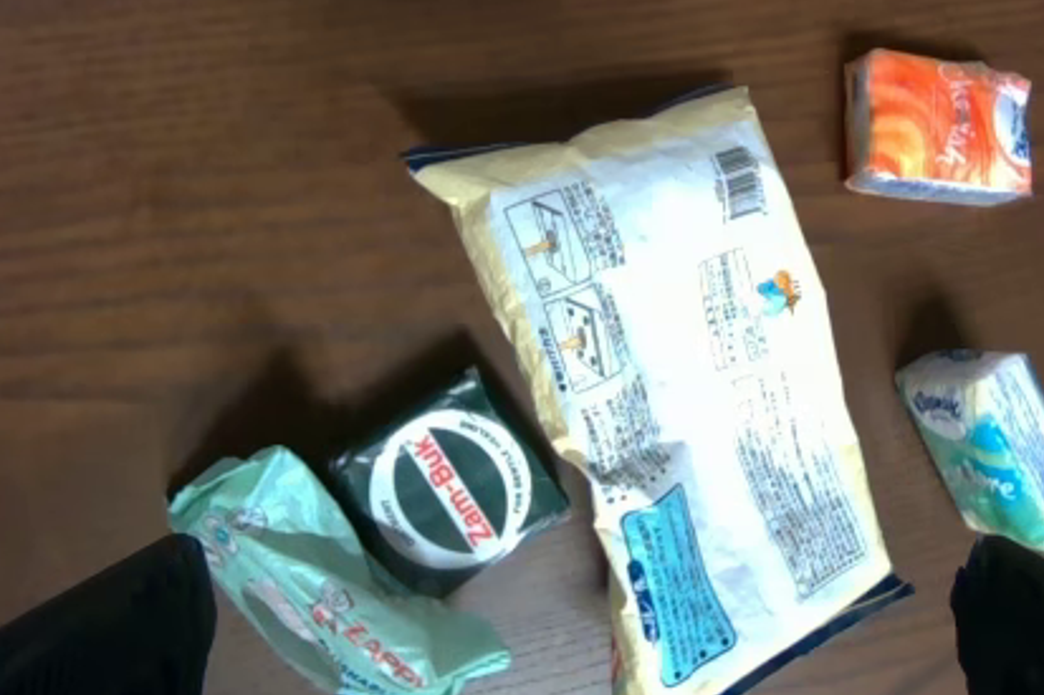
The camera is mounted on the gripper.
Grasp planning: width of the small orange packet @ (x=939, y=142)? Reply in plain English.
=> About 6.8 cm across.
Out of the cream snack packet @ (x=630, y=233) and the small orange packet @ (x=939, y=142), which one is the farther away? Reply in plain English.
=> The small orange packet lies farther out.
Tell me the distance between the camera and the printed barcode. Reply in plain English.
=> That's 28.2 cm.
